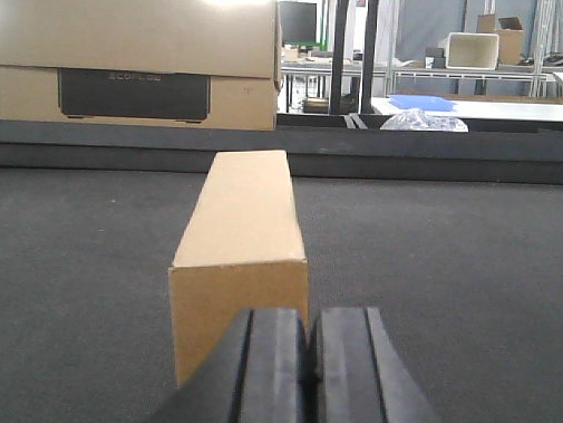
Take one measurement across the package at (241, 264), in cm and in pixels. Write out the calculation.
Actual span ≈ 5.2 cm
Endpoints: (170, 270), (306, 260)
Span in pixels = √((306 − 170)² + (270 − 260)²) = 136 px
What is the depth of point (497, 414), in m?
0.367
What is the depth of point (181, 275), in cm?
20.7
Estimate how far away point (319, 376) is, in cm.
9.0
